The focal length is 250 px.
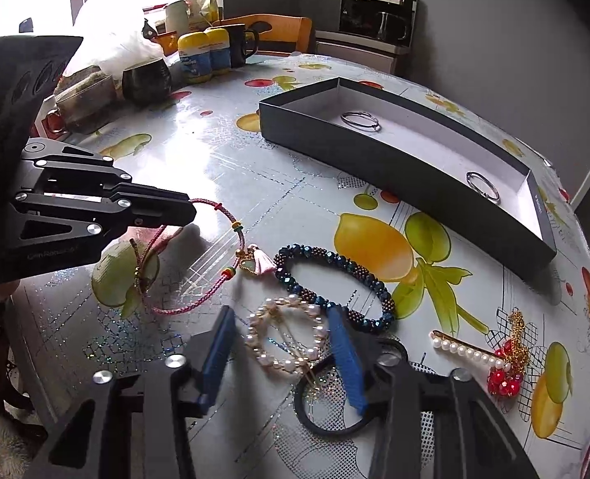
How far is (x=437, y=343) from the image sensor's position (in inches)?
4.54

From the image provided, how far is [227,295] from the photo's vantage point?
133mm

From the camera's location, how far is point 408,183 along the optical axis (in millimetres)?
181

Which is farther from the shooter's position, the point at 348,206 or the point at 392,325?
the point at 348,206

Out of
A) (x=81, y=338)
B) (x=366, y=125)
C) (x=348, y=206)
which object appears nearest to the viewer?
(x=81, y=338)

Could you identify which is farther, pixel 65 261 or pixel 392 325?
pixel 392 325

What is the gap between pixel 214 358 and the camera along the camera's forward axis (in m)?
0.076

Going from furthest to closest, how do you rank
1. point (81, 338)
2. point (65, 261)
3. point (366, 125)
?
point (366, 125) > point (81, 338) > point (65, 261)

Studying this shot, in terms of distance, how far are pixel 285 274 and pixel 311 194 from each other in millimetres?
77

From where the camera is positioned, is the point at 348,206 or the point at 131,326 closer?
the point at 131,326

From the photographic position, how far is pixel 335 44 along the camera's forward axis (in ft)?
2.940

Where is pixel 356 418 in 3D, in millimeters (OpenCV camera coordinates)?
(30, 82, 94)

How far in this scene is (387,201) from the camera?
19.3 cm

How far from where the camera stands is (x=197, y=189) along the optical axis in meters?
0.190

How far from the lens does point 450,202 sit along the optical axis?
166mm

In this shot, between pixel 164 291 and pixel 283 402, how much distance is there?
3.52 inches

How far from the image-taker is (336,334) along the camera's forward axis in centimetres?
9.7

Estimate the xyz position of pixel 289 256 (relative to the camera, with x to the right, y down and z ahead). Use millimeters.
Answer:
(-3, 10, 148)

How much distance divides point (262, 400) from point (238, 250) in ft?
0.286

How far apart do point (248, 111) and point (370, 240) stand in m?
0.240

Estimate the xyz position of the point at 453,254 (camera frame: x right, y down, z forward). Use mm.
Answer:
(118, 10, 162)

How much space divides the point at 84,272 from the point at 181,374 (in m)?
0.133

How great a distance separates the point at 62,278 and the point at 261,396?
0.163 meters
